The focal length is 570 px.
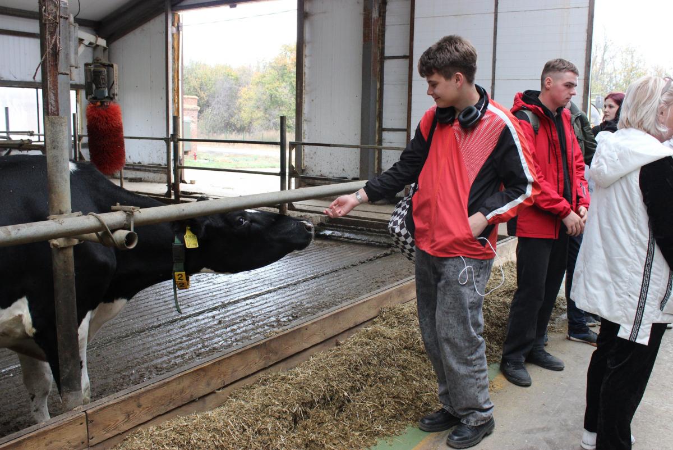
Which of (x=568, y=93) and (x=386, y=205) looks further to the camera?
(x=386, y=205)

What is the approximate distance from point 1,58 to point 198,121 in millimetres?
18598

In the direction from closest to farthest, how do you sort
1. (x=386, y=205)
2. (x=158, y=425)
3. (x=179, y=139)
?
(x=158, y=425) → (x=179, y=139) → (x=386, y=205)

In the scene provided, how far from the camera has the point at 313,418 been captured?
2291mm

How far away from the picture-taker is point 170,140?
8.02 m

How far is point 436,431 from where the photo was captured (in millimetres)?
2359

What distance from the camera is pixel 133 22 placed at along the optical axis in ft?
44.3

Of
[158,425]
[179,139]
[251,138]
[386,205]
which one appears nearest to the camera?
[158,425]

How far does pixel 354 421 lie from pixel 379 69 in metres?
8.12

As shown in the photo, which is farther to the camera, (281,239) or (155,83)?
(155,83)

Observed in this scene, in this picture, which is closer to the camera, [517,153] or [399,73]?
[517,153]

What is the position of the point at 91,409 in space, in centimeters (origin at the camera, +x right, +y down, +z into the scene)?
(-79, 59, 184)

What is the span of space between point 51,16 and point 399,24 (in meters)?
8.21

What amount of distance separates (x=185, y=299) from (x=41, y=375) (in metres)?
1.66

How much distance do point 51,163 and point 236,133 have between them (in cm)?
3032

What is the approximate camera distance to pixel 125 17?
44.8ft

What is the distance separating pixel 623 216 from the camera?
6.66 ft

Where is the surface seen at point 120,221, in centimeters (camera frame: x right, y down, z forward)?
(-68, -1, 180)

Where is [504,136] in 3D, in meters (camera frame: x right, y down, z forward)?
(0.61, -0.32, 2.07)

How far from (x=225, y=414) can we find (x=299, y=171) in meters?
8.91

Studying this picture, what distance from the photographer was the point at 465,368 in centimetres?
218

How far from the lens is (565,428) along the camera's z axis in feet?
8.12

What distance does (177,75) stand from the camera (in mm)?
13148
